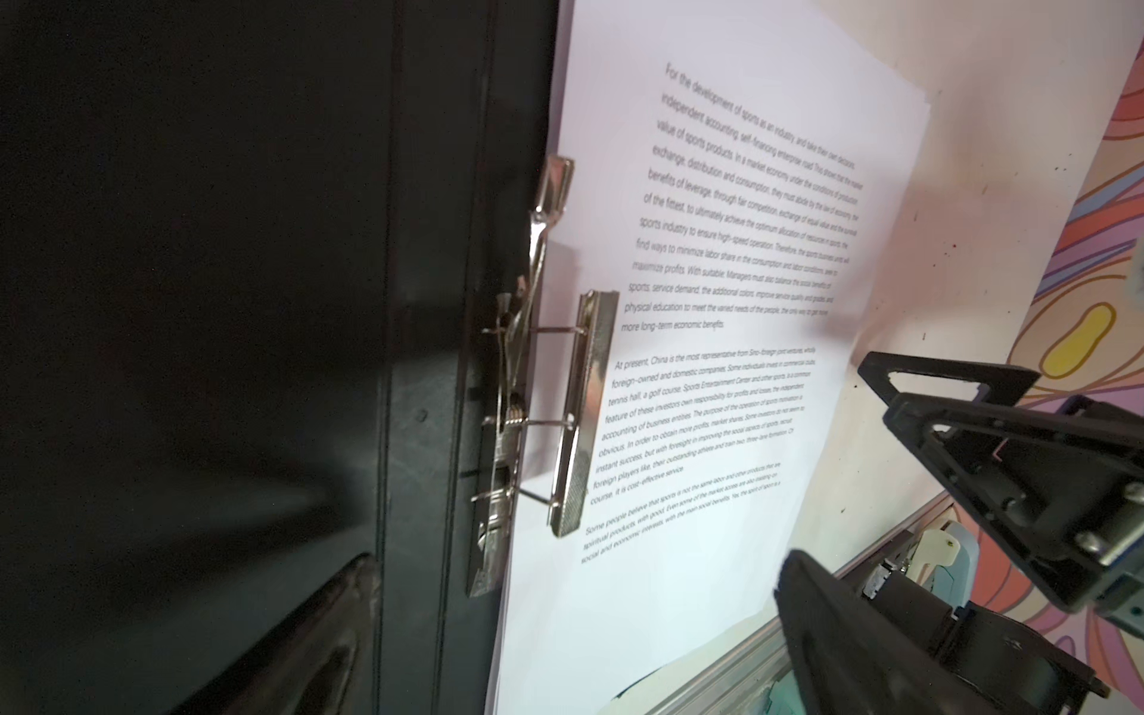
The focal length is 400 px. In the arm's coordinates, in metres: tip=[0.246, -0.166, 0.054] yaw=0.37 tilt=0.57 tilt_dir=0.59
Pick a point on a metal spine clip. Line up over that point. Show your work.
Metal spine clip: at (514, 331)
Where the gripper would land: (502, 485)
Gap right in the picture ~ 0.005 m
Gap up in the picture ~ 0.047 m
Picture right, in the arm's axes = (cos(yaw), sin(yaw)) = (cos(0.37), sin(0.37)) = (0.932, 0.362)
Picture up, in the arm's axes = (-sin(yaw), cos(yaw)) = (-0.362, 0.932)
Move = gap right * picture right + gap up * picture up = 0.005 * (0.932, 0.362) + 0.047 * (-0.362, 0.932) = (-0.012, 0.046) m
New position = tip + move = (0.246, -0.166) + (-0.012, 0.046) = (0.234, -0.120) m
Length of the move = sqrt((-0.012)**2 + 0.046**2) = 0.048 m
Lined up before the move (within 0.02 m)? 0.048 >= 0.02, so no
